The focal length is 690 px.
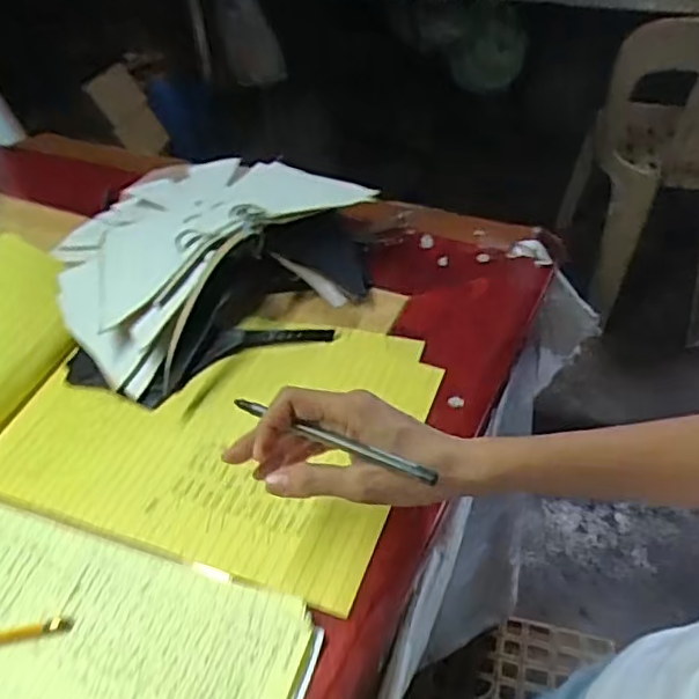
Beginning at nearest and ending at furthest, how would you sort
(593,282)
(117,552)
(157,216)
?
(117,552), (157,216), (593,282)

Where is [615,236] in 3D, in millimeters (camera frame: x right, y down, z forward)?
(584, -248, 1509)

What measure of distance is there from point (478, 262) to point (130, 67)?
1.473m

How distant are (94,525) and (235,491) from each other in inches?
4.05

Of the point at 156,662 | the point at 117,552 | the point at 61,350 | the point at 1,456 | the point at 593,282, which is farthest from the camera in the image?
the point at 593,282

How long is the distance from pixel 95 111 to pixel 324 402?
143.6cm

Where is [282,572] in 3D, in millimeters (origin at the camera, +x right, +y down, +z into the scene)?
(-44, 148, 454)

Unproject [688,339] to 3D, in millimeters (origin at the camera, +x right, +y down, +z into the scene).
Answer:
(847, -25, 1716)

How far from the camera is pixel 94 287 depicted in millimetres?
622

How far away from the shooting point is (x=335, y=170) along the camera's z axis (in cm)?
213.7

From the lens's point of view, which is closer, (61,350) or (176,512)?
(176,512)

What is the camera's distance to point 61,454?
546mm

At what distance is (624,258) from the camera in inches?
60.14

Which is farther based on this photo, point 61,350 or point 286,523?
point 61,350

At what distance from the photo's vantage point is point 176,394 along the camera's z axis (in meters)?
0.569

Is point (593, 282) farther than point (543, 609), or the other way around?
point (593, 282)

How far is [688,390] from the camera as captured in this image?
1.575 meters

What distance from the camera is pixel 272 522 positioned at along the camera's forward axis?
480 mm

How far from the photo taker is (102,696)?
1.326 ft

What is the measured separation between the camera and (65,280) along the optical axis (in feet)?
2.074

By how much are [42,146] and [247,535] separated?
74.3 centimetres

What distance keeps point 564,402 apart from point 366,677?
1.236m

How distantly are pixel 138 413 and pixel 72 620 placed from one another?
0.175 meters
